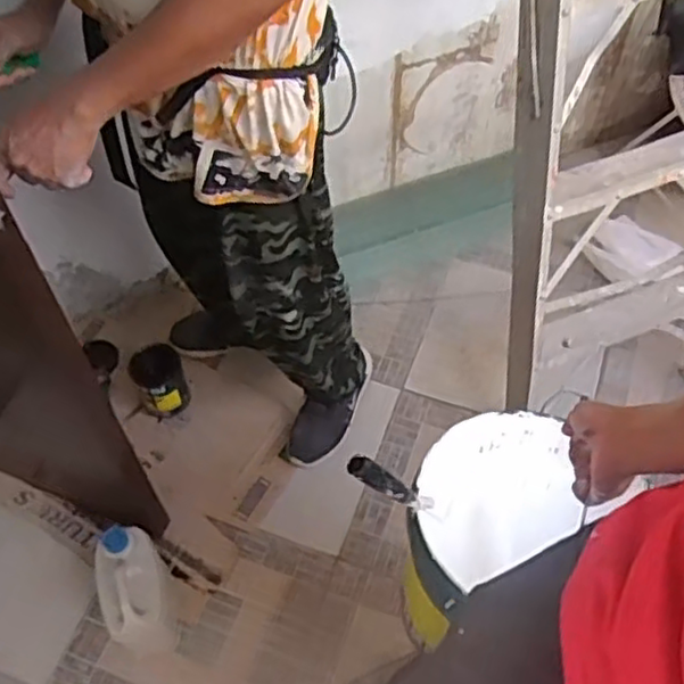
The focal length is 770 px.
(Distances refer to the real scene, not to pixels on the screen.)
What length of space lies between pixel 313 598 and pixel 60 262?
0.94m

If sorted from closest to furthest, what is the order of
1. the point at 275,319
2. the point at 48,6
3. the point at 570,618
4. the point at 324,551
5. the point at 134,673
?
the point at 570,618, the point at 48,6, the point at 275,319, the point at 134,673, the point at 324,551

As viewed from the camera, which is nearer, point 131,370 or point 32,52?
point 32,52

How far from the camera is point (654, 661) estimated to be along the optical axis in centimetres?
51.9

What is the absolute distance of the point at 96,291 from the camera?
1839 millimetres

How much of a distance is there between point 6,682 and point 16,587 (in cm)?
17.4

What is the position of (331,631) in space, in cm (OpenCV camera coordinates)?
(-2.0, 55.2, 148.1)

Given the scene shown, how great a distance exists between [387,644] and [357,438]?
1.421ft

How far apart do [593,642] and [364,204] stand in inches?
60.50

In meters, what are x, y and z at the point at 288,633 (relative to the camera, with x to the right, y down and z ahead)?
(-0.102, 0.554, 1.475)

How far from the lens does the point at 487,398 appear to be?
1799mm

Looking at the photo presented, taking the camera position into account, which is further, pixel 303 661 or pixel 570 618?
pixel 303 661

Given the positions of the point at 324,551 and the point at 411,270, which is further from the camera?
the point at 411,270

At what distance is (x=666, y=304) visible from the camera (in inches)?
60.91

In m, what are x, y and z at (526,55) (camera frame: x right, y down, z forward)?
(0.291, -0.452, 1.218)

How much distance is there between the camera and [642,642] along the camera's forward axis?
534mm

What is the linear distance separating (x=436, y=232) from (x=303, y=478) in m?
0.74

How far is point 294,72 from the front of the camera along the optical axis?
3.091 ft

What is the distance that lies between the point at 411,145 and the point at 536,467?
107.7 cm

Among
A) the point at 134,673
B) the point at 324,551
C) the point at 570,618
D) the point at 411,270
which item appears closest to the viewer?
the point at 570,618

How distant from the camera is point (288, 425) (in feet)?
5.62

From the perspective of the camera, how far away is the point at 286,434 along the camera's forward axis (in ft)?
5.61

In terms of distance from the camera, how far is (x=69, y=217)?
5.736 ft
